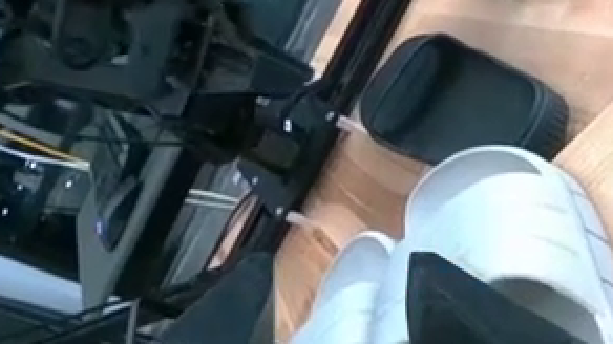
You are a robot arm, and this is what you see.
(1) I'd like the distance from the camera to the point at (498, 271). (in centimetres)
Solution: 25.3 cm.
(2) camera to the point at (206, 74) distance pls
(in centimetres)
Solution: 50.3 cm.
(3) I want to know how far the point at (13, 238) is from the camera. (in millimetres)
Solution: 3589 mm.
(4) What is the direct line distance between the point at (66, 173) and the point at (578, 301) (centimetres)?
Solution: 366.8 cm.
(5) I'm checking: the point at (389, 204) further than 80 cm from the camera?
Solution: No.
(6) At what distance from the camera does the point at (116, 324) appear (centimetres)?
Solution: 69.1 cm.
